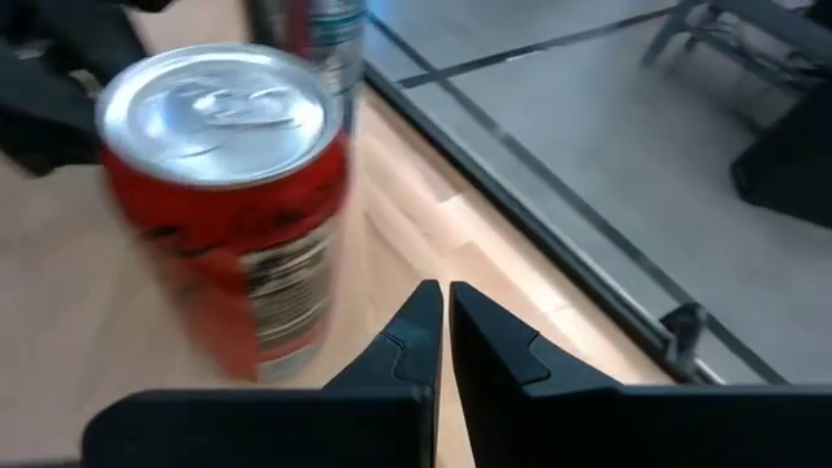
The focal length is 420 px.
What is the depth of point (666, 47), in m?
2.726
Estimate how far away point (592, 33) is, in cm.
280.7
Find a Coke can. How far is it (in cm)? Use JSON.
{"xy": [217, 115], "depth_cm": 9.9}
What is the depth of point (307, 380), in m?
0.187
